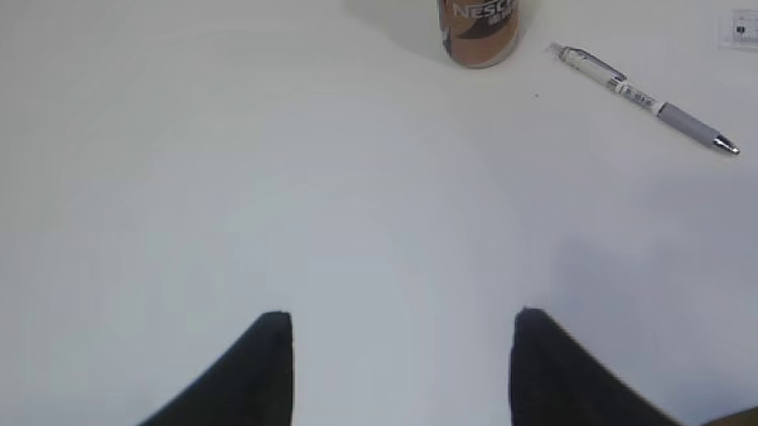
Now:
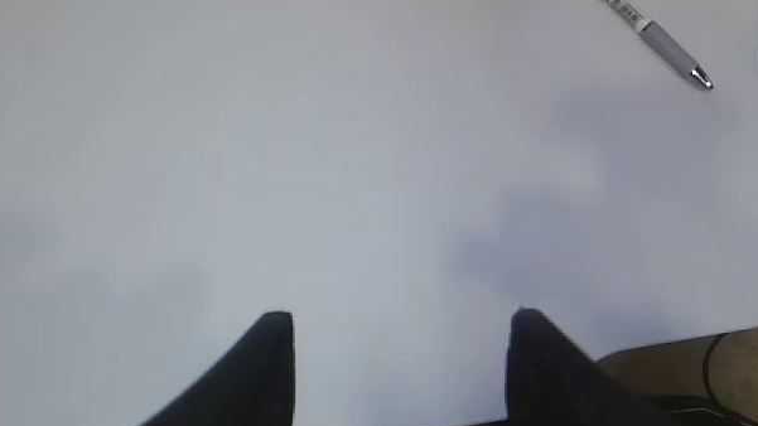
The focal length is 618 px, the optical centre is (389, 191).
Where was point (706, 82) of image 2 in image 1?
[733, 148]
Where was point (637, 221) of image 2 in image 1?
[695, 288]
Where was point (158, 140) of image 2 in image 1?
[236, 282]
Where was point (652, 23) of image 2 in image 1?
[666, 104]
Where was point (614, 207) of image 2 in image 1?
[669, 278]
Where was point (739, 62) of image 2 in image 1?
out of view
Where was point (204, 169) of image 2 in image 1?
[279, 301]
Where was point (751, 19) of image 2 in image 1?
out of view
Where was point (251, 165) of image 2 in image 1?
[320, 291]
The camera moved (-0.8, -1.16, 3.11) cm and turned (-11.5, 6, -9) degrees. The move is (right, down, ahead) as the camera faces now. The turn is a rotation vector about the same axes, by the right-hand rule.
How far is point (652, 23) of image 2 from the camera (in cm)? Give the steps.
Same point in image 1: (666, 104)
Lens distortion: small
With the camera's turn undone = (666, 104) rotated by (11.5, -6, 9) degrees = (621, 20)
Parallax in x = 621 − 652 = -31 px
Pixels from centre = 621 − 389 = 232 px
Depth = (focal length × move right − pixels from centre × move ahead) / parallax = (618 × (-0.8) − 232 × 3.11) / (-31) = (-494.4 − 721.52) / (-31) = -1215.92 / (-31) = 39.2 cm
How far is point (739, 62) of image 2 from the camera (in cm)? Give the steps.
Same point in image 1: out of view, so can't triangulate
Depth ≈ 38.6 cm
